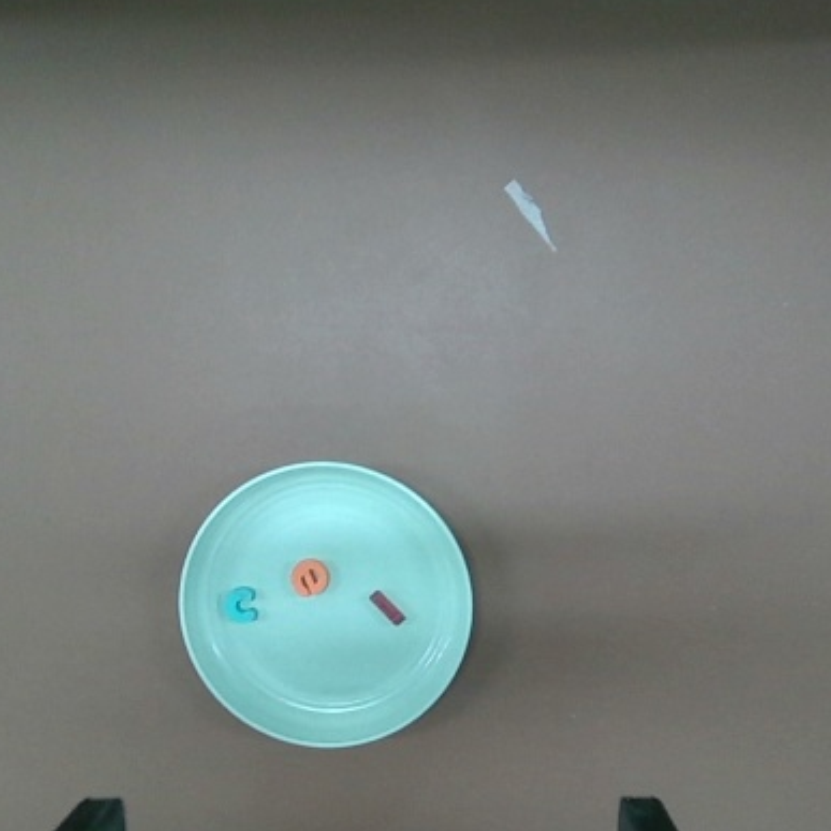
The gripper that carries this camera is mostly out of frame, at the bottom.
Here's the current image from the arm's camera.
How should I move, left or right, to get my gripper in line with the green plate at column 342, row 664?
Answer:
Left.
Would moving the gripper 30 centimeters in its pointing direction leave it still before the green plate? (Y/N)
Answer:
Y.
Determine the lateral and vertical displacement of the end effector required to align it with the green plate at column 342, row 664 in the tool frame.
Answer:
5.0 centimeters to the left and 8.9 centimeters down.
